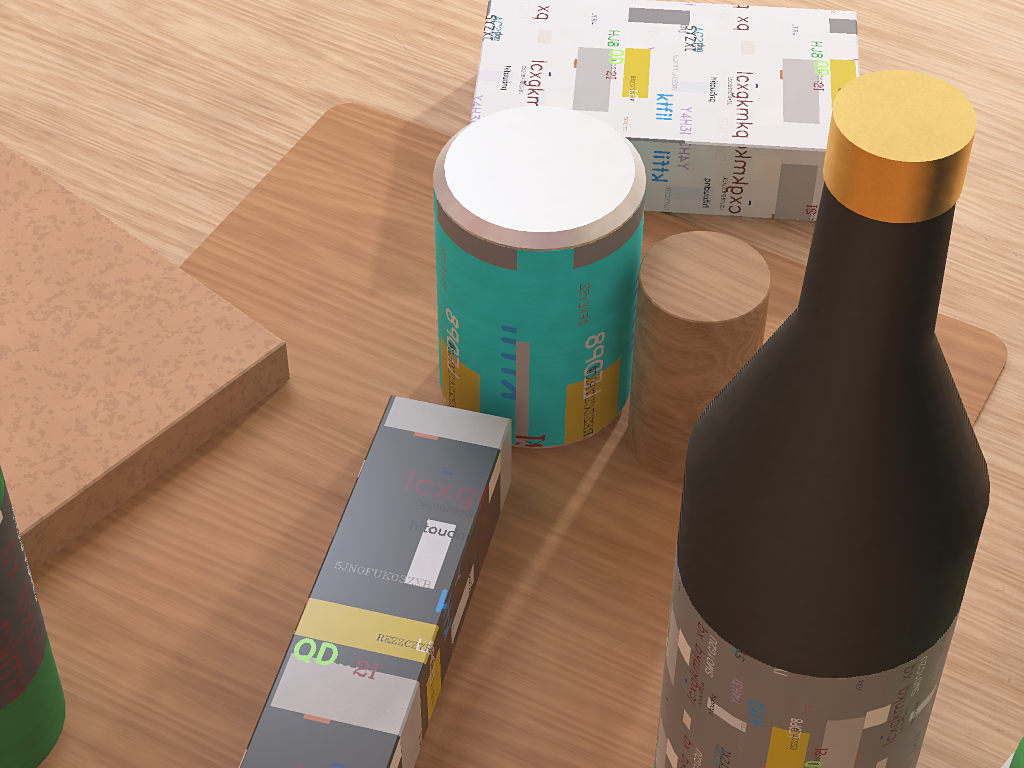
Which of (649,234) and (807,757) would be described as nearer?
(807,757)

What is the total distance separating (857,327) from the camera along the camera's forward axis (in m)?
0.451

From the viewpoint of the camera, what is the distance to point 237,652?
2.285 feet

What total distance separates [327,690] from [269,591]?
0.262 ft

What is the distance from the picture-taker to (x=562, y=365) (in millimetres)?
723

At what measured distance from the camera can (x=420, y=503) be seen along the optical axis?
695 mm

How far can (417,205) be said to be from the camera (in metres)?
0.851

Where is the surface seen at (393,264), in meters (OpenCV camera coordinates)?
(-0.048, -0.049, 0.827)

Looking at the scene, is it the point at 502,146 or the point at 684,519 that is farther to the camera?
the point at 502,146

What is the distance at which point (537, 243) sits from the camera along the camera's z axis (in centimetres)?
68.0

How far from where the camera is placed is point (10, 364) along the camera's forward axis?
758 mm

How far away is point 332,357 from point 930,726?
26.9 cm

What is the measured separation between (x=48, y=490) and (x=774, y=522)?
0.326 metres

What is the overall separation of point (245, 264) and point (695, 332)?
0.727ft

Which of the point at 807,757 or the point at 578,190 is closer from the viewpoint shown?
the point at 807,757

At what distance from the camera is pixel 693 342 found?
692mm

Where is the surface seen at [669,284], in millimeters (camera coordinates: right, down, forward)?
(54, -34, 697)
